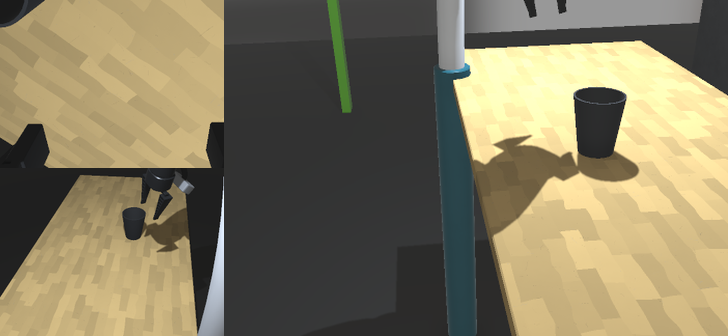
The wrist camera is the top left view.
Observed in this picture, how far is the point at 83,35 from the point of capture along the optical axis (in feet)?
1.036

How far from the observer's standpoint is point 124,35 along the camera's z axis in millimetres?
295

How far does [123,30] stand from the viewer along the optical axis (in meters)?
0.292

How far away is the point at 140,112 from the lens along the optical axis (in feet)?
1.165

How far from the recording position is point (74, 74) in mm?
356

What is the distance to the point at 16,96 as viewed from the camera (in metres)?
0.423

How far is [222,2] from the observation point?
0.236 m
